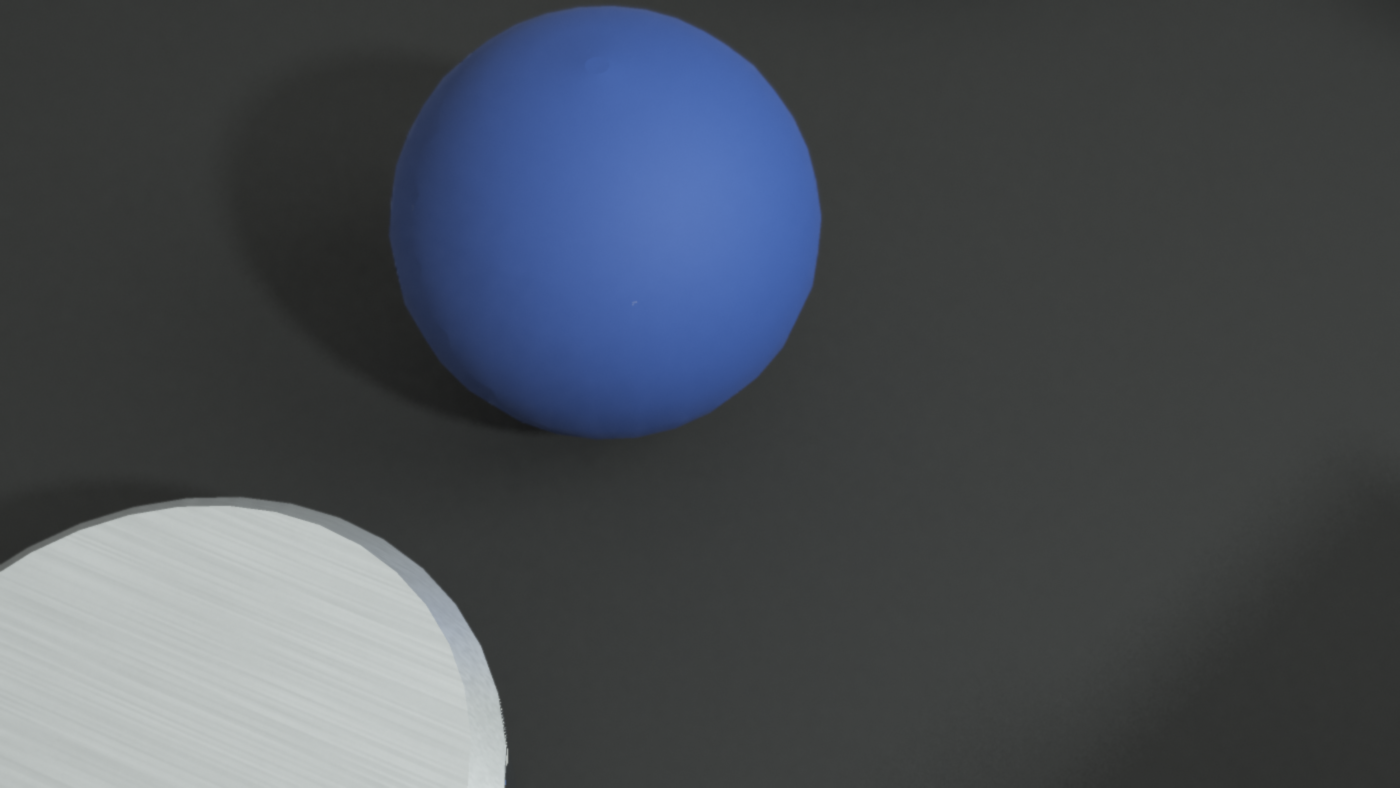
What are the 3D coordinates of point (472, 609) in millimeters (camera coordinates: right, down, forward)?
(-35, 33, 268)

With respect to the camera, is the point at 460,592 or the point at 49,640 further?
the point at 460,592

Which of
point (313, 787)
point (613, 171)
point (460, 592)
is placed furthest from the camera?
point (460, 592)

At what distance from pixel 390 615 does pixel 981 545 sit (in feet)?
0.321

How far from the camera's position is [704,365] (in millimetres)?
251

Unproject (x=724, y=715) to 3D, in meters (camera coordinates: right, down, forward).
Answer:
(0.004, 0.048, 0.257)

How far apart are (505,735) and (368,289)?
0.353 feet

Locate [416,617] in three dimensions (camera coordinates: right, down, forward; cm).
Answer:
(-3.7, 2.9, 22.7)

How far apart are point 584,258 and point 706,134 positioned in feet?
0.081

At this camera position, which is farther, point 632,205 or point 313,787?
point 632,205

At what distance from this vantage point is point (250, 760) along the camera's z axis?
0.705ft

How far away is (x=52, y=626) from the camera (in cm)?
22.6

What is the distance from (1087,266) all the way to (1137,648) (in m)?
0.077

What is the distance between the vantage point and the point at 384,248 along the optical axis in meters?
0.311

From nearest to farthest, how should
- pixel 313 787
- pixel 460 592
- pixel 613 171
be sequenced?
pixel 313 787 → pixel 613 171 → pixel 460 592

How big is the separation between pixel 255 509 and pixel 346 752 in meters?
0.040

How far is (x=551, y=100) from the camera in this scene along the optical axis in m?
0.241

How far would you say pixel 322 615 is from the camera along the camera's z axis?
22.7cm

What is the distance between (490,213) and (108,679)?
0.080m

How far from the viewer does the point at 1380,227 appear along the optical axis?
315 millimetres

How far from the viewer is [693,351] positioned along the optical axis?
248 millimetres

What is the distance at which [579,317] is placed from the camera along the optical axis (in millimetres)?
241

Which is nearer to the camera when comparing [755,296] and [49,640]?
[49,640]
